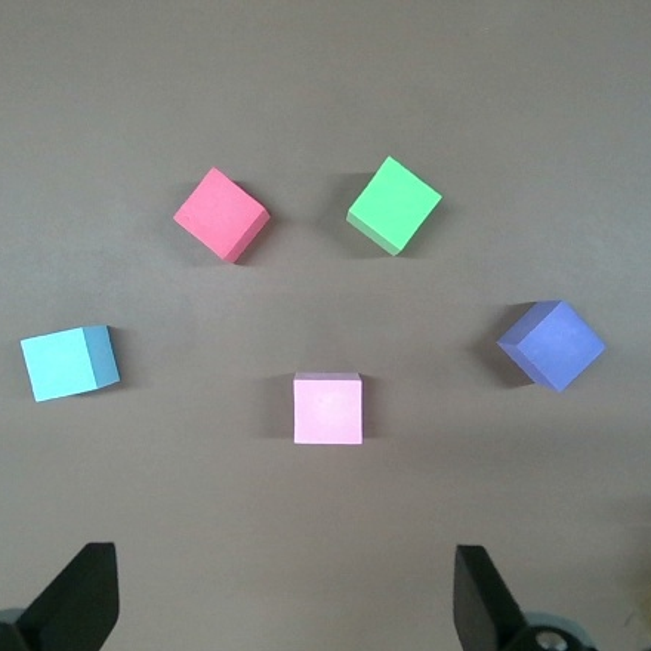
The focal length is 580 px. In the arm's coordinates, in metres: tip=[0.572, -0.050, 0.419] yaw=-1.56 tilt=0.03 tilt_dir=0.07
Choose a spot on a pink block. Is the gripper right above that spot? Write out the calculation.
Pink block: at (219, 213)
Going straight down, the gripper lands at: (311, 405)
Offset right in the picture ≈ -0.079 m
Offset up in the picture ≈ 0.175 m
Picture right, in the arm's axes = (cos(yaw), sin(yaw)) = (cos(-1.56), sin(-1.56)) = (0.011, -1.000)
Picture up, in the arm's axes = (-sin(yaw), cos(yaw)) = (1.000, 0.011)
Move = offset right · picture right + offset up · picture up = -0.079 · (0.011, -1.000) + 0.175 · (1.000, 0.011) = (0.174, 0.081) m
Goal = tip + move = (0.572, -0.050) + (0.174, 0.081) = (0.746, 0.031) m
Length of the move = √(0.174² + 0.081²) = 0.192 m
Lined up (within 0.02 m)? 0.192 ≥ 0.02, so no
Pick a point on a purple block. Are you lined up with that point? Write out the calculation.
Purple block: at (551, 341)
Going straight down, the gripper lands at: (311, 405)
Offset right in the picture ≈ 0.220 m
Offset up in the picture ≈ 0.057 m
Picture right, in the arm's axes = (cos(yaw), sin(yaw)) = (cos(-1.56), sin(-1.56)) = (0.011, -1.000)
Picture up, in the arm's axes = (-sin(yaw), cos(yaw)) = (1.000, 0.011)
Move = offset right · picture right + offset up · picture up = 0.220 · (0.011, -1.000) + 0.057 · (1.000, 0.011) = (0.059, -0.219) m
Goal = tip + move = (0.572, -0.050) + (0.059, -0.219) = (0.631, -0.269) m
Length of the move = √(0.059² + (-0.219)²) = 0.227 m
Lined up (within 0.02 m)? 0.227 ≥ 0.02, so no
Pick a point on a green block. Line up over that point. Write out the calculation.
Green block: at (394, 206)
Going straight down, the gripper lands at: (311, 405)
Offset right in the picture ≈ 0.077 m
Offset up in the picture ≈ 0.178 m
Picture right, in the arm's axes = (cos(yaw), sin(yaw)) = (cos(-1.56), sin(-1.56)) = (0.011, -1.000)
Picture up, in the arm's axes = (-sin(yaw), cos(yaw)) = (1.000, 0.011)
Move = offset right · picture right + offset up · picture up = 0.077 · (0.011, -1.000) + 0.178 · (1.000, 0.011) = (0.179, -0.075) m
Goal = tip + move = (0.572, -0.050) + (0.179, -0.075) = (0.751, -0.125) m
Length of the move = √(0.179² + (-0.075)²) = 0.194 m
Lined up before the move (within 0.02 m)? 0.194 ≥ 0.02, so no
